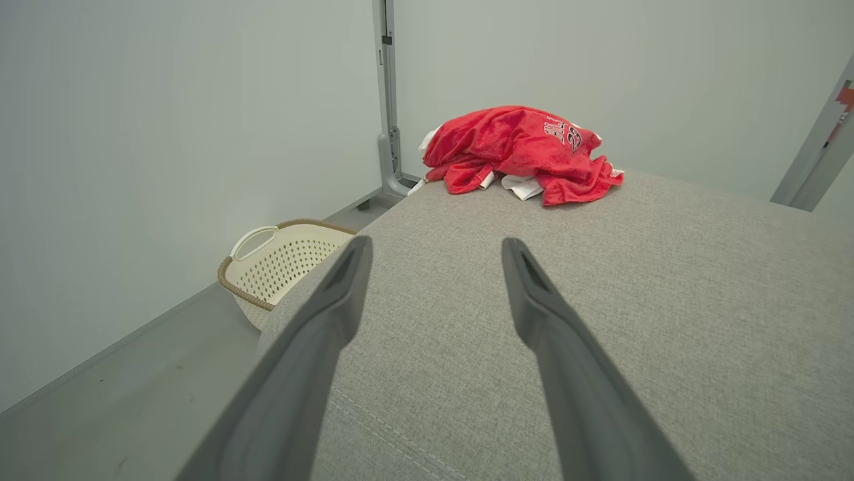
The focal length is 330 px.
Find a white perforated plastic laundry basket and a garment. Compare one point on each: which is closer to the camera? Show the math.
White perforated plastic laundry basket: pixel (259, 274), depth ≈ 70.4 cm
Garment: pixel (517, 141), depth ≈ 39.1 cm
Depths: 39.1 < 70.4
Answer: garment
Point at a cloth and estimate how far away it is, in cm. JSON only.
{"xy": [704, 282], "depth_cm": 26.6}
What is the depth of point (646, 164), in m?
0.727
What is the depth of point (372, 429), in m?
0.214
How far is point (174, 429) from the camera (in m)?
0.515
